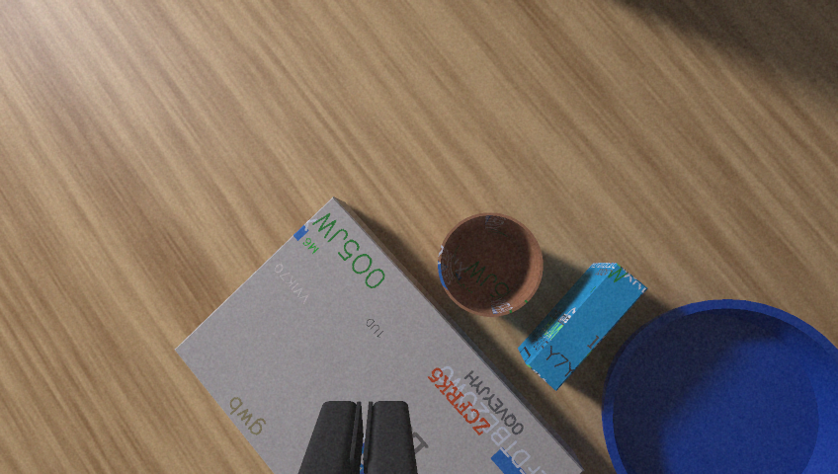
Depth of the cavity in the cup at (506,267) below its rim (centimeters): 3.9 cm
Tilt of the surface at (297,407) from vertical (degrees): 90 degrees
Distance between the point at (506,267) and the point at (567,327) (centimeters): 5.5 cm
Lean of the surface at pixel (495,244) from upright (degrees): 90 degrees
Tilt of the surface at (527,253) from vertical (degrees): 9 degrees
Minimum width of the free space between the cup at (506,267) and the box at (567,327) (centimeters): 1.8 cm
